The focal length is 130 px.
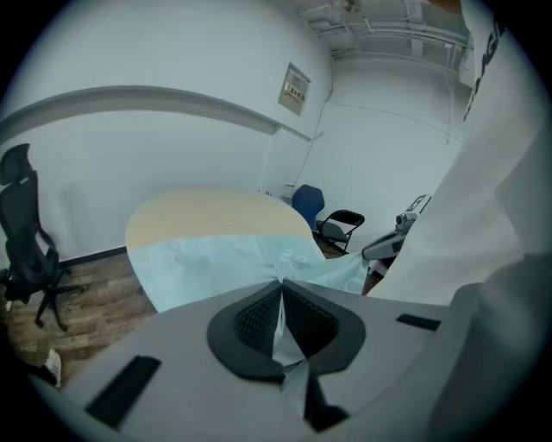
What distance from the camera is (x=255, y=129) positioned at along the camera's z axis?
4.285ft

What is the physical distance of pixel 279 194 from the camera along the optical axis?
2009 mm

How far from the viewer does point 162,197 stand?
64.7 cm

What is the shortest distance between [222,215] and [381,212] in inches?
67.74

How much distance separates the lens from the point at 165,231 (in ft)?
1.416

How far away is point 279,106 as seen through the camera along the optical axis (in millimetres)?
1169

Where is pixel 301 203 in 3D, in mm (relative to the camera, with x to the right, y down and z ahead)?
(330, -194, 1653)

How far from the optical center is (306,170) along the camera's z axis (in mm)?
1918

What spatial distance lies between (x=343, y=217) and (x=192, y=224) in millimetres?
1312

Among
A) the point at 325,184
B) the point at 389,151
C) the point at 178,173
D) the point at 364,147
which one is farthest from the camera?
the point at 325,184

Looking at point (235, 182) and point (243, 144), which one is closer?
point (243, 144)

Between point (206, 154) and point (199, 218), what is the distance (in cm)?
88.7

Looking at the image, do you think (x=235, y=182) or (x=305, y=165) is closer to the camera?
(x=235, y=182)

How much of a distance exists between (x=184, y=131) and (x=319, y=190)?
5.385 ft

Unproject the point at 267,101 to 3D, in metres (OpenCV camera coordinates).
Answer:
(-0.082, -1.187, 1.055)

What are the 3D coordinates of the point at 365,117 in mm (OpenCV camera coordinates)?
(1155, -1301, 1231)

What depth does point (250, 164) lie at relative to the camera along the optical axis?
59.39 inches

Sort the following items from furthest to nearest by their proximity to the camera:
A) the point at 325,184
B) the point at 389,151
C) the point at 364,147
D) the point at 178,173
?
the point at 325,184, the point at 364,147, the point at 389,151, the point at 178,173

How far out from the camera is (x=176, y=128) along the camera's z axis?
80.4cm

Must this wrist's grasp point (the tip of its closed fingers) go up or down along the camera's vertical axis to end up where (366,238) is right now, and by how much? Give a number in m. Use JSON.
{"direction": "down", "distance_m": 0.215}

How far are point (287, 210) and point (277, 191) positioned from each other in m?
1.092

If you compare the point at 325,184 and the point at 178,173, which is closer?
the point at 178,173

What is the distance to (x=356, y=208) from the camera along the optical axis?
5.040 ft

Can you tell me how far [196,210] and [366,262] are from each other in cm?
73.5

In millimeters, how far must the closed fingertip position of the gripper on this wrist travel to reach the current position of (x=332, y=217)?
1345

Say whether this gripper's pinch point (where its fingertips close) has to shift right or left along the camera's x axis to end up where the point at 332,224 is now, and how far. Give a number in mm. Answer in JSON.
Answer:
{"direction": "right", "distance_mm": 762}

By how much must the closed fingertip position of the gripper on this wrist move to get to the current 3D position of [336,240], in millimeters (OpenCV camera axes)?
(712, 209, 1333)
